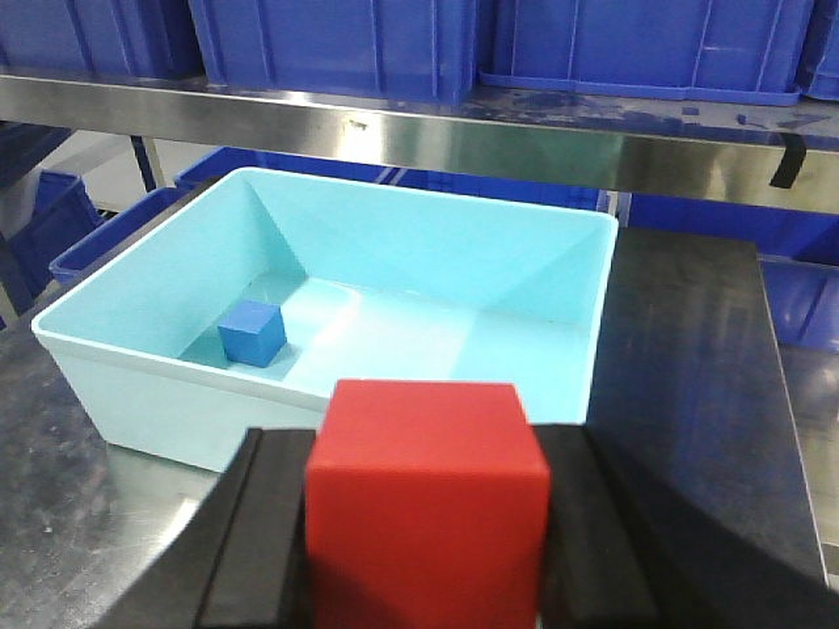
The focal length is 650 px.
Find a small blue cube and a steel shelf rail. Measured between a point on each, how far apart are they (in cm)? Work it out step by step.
Small blue cube: pixel (249, 332), depth ≈ 47.4 cm
Steel shelf rail: pixel (393, 123), depth ≈ 66.6 cm
Gap in the image plane ≈ 22.5 cm
Depth gap = 66.6 - 47.4 = 19.2 cm
Total distance = sqrt(gap in the image plane^2 + depth gap^2) = sqrt(22.5^2 + 19.2^2) = 29.6 cm
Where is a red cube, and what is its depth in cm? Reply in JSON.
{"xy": [426, 505], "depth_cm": 8.8}
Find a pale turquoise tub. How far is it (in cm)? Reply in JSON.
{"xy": [157, 400], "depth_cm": 37.9}
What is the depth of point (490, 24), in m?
0.752
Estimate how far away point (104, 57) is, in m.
0.785
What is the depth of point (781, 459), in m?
0.419
